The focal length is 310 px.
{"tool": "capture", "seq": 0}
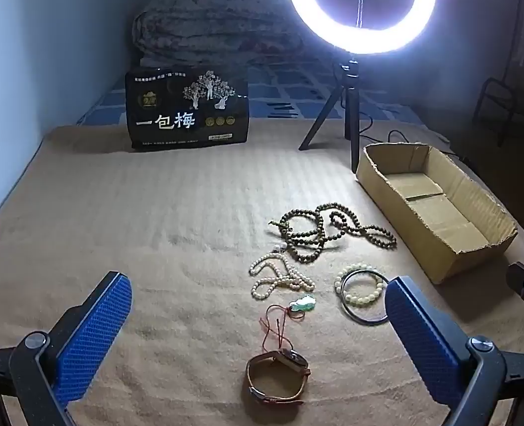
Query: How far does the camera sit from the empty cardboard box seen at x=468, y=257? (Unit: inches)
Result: 12.3
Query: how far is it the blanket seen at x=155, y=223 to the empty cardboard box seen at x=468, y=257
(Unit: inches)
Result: 16.5
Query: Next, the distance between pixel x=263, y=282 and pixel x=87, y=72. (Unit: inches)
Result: 31.9
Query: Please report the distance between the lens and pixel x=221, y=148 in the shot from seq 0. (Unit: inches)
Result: 22.9
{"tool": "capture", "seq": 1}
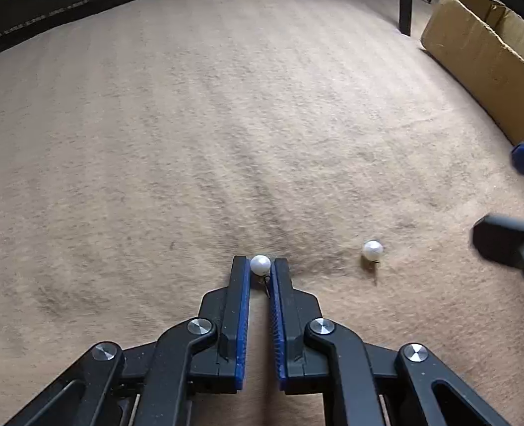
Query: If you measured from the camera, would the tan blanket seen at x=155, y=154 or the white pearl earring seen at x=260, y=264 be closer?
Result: white pearl earring
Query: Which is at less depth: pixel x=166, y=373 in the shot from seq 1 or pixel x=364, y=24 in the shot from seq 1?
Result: pixel x=166, y=373 in the shot from seq 1
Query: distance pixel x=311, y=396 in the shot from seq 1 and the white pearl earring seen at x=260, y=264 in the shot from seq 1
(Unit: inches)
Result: 2.3
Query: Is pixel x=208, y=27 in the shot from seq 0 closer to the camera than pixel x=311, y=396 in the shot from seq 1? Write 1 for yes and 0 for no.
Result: 0
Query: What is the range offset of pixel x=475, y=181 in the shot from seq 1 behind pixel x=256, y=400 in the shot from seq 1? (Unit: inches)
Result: 2.3
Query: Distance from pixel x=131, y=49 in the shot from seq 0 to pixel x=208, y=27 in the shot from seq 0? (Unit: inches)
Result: 13.5
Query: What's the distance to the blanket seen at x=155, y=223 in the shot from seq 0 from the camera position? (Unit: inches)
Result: 16.3
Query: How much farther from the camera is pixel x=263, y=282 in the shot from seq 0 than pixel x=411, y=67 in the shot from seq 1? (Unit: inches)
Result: 5.9
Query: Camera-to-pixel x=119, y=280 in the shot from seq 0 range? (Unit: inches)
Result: 3.9
